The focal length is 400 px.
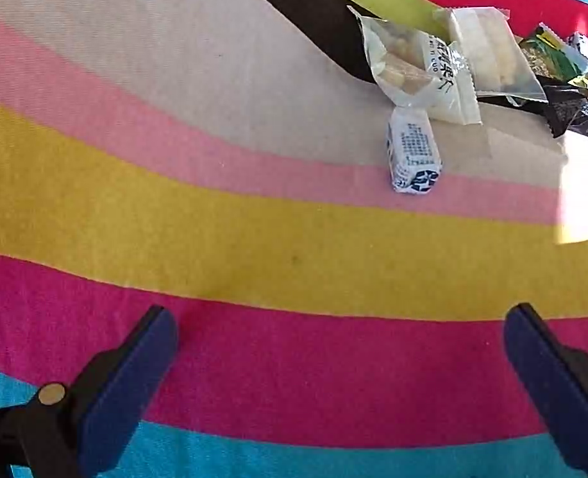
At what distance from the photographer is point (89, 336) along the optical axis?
0.119 m

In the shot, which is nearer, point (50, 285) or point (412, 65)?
point (50, 285)

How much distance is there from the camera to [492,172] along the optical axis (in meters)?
0.168

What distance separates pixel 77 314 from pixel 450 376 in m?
0.127

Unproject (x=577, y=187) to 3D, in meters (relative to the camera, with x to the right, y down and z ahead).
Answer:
(0.147, -0.024, 0.166)

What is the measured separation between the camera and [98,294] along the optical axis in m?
0.126

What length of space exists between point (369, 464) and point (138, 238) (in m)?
0.108

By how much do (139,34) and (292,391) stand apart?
0.426 ft

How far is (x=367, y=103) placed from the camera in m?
0.188

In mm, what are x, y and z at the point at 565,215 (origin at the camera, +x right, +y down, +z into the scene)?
(129, -9, 156)

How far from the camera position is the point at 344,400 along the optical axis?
0.114m

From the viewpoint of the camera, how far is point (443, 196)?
158 mm

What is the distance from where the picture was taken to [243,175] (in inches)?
6.22

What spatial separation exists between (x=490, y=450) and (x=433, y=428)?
2.2 cm

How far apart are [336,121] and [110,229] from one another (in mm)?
112

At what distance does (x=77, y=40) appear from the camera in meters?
0.104

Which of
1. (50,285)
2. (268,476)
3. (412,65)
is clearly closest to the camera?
(268,476)

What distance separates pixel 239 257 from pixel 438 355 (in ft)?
0.249

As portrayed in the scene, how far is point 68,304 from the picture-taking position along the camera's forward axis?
12.2cm

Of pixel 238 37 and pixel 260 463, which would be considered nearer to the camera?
pixel 260 463

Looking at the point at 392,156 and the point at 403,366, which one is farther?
the point at 392,156

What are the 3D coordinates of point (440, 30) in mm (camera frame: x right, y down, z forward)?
(96, -138, 223)

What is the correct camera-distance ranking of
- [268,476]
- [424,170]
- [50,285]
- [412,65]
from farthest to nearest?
[412,65], [424,170], [50,285], [268,476]
